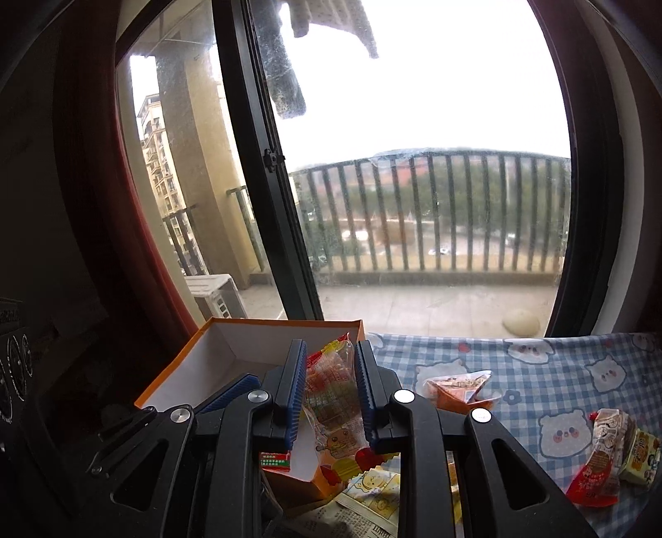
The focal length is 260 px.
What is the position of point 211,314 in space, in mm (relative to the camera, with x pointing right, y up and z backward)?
(-773, -201, -1531)

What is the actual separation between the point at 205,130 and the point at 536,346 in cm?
257.2

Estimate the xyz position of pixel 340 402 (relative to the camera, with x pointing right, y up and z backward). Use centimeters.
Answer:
(0.5, -5.4, -10.8)

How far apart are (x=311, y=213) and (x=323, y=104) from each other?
11.42 inches

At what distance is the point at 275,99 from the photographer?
1.687ft

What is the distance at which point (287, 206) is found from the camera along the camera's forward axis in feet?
2.088

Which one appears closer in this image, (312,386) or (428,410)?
(428,410)

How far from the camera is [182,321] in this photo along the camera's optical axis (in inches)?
30.14

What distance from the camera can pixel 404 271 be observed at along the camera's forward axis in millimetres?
644

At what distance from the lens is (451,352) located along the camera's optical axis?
409 millimetres

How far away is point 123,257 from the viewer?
60.8cm

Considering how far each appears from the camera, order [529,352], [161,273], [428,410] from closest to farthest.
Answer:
[428,410]
[529,352]
[161,273]

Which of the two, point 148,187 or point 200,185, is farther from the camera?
point 200,185

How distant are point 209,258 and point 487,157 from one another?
2.717 meters

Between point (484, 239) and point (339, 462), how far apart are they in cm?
58.5

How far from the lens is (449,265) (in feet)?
1.922

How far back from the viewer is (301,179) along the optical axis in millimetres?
614
